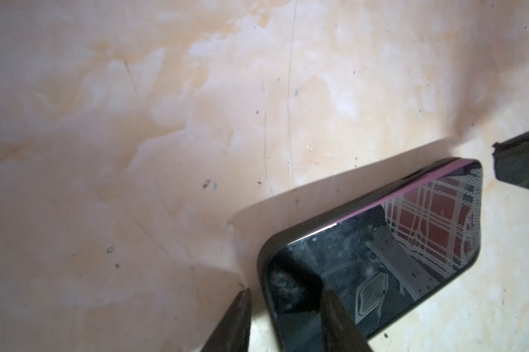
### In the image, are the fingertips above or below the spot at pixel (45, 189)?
In the image, the fingertips are below the spot at pixel (45, 189).

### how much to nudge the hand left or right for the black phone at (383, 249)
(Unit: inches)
2.1in to the right to line up with the black phone at (383, 249).

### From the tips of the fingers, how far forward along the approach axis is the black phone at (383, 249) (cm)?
Around 2.2cm to go.

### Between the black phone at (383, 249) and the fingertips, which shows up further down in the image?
In the image, the fingertips appear further down.

